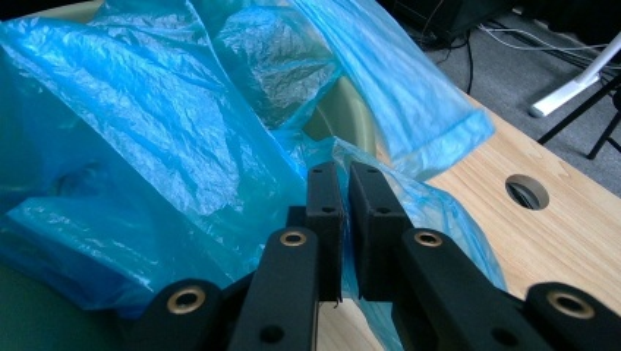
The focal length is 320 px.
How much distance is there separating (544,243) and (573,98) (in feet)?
5.04

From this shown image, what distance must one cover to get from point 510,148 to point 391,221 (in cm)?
41.6

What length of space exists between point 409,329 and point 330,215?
2.9cm

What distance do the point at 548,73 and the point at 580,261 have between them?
1627 mm

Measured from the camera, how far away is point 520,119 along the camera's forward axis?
53.04 inches

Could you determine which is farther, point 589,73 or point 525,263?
point 589,73

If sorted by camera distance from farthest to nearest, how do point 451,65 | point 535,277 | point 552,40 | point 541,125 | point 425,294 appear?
1. point 552,40
2. point 451,65
3. point 541,125
4. point 535,277
5. point 425,294

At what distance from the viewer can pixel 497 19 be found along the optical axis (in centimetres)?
178.2

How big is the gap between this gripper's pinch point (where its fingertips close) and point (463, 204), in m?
0.30

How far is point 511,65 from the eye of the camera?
1.57 metres

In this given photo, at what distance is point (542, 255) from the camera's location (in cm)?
32.6

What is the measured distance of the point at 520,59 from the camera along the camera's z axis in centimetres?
160.6

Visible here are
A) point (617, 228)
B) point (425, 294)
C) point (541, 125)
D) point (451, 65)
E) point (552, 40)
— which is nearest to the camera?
point (425, 294)

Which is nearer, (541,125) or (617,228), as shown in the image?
(617,228)

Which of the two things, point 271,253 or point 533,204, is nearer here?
point 271,253

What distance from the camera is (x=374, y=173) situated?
9.7 centimetres

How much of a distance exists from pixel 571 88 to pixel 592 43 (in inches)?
18.46

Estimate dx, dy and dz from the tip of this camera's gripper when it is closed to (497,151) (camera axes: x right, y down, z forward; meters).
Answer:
(0.232, -0.037, 0.294)

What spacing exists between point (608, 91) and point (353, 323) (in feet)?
3.38

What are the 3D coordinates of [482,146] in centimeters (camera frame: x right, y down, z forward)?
(22.3, -3.6, 40.9)

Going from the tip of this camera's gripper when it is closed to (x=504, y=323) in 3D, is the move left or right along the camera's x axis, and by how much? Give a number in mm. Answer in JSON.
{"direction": "right", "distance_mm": 20}

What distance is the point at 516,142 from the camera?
1.371 ft

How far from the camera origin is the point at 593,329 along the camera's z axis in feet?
0.15

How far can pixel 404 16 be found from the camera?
5.158ft

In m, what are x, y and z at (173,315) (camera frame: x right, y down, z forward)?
(-0.022, 0.023, 0.052)

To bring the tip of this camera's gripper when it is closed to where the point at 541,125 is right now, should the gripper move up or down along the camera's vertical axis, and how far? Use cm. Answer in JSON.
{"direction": "up", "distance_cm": 21.8}

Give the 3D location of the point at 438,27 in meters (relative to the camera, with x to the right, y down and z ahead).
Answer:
(0.606, -0.697, 1.489)
